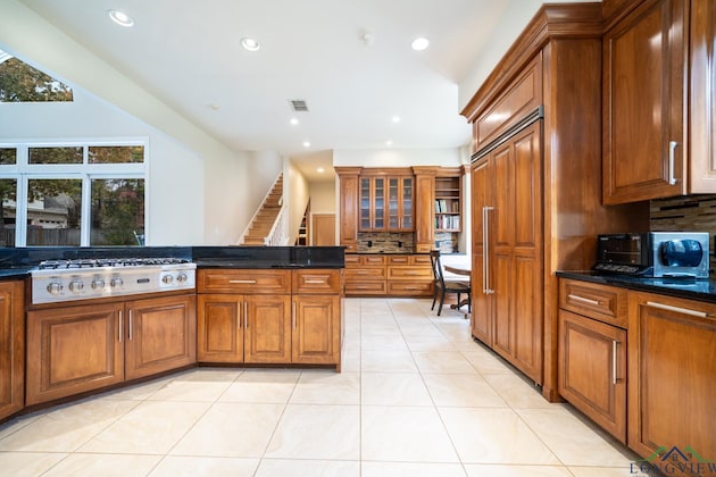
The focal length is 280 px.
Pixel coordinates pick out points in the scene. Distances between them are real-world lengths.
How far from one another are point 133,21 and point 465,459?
3983mm

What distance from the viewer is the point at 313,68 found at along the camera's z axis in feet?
9.96

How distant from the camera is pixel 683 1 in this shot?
53.6 inches

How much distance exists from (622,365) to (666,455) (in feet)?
1.20

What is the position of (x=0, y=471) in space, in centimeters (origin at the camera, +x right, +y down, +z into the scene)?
(-172, 112, 131)

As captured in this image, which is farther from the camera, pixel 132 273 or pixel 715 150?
pixel 132 273

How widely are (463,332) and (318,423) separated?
2321 millimetres

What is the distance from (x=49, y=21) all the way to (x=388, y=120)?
3.76 m

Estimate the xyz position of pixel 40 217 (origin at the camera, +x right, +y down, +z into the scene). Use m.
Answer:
(-5.78, -0.38, 4.98)

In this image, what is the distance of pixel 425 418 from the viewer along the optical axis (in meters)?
1.73

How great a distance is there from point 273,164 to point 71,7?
561 cm

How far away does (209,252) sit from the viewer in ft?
8.43

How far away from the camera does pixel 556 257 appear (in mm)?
1878

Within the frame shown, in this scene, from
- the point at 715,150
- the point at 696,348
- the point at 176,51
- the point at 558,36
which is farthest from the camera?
the point at 176,51

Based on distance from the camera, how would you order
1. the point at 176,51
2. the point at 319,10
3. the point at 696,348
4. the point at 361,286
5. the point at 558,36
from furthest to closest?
the point at 361,286, the point at 176,51, the point at 319,10, the point at 558,36, the point at 696,348

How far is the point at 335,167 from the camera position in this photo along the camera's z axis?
18.6 ft

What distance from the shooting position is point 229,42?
8.58 ft

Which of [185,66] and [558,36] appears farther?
[185,66]

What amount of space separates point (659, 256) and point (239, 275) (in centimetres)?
280

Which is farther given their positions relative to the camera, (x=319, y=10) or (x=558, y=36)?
(x=319, y=10)

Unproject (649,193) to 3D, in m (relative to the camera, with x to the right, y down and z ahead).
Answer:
(1.63, -0.25, 1.55)

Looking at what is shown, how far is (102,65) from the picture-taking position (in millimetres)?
2896

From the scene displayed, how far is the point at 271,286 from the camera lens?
2.35 metres
